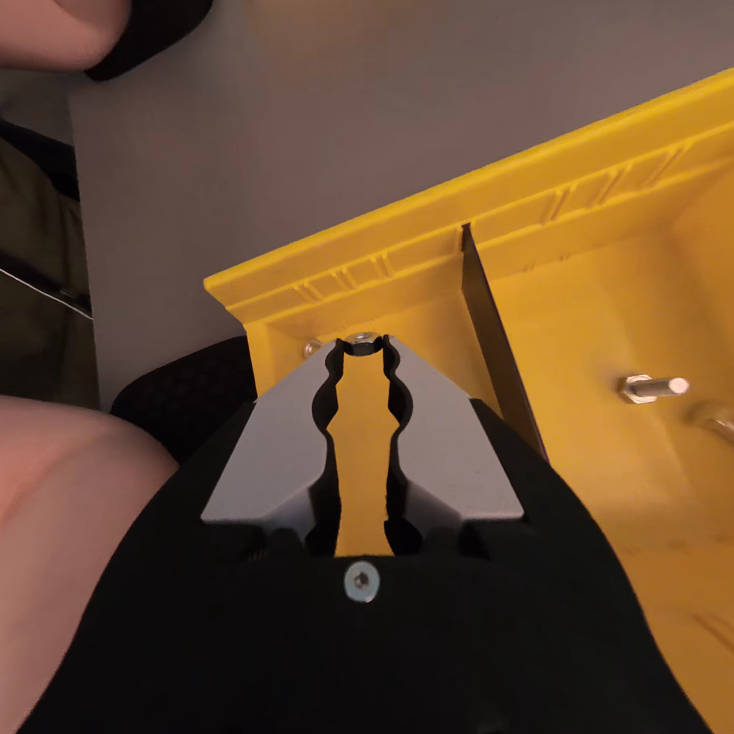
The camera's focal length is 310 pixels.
[request] How far back from the lens is pixel [619, 119] in centimetres? Answer in a sentence.
[reply] The photo places pixel [619, 119] at a depth of 11.9 cm.
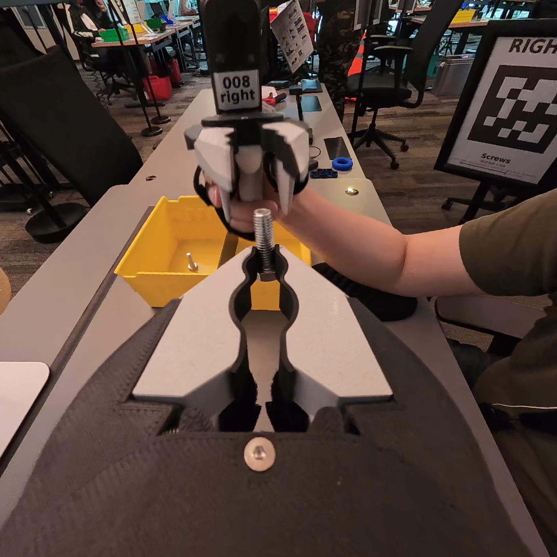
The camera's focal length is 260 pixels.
[request] How far back from the lens is pixel [9, 118] in centimetres? Answer in a sentence.
[reply] The photo places pixel [9, 118] at a depth of 63.6 cm.
